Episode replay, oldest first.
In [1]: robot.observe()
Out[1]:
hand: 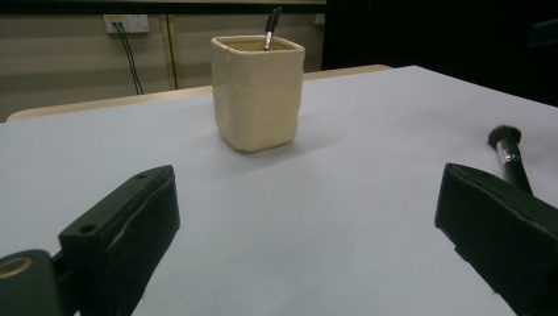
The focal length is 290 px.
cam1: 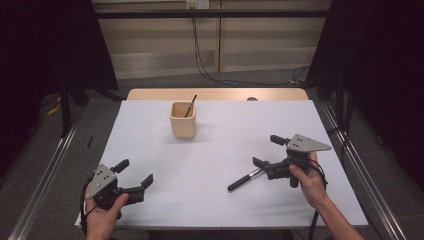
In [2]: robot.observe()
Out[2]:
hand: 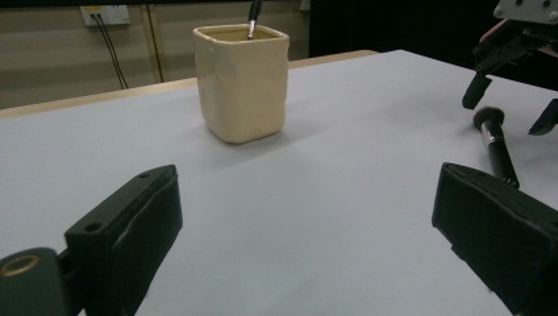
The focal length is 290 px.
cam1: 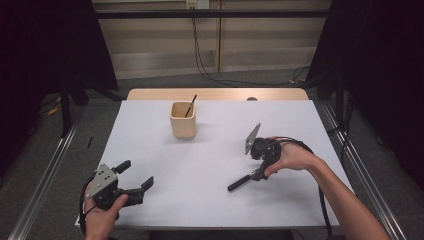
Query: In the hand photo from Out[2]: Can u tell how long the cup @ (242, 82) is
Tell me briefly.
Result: In real life, the cup @ (242, 82) is about 137 mm long.
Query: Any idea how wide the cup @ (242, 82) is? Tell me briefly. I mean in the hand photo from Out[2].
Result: The width of the cup @ (242, 82) is 95 mm.
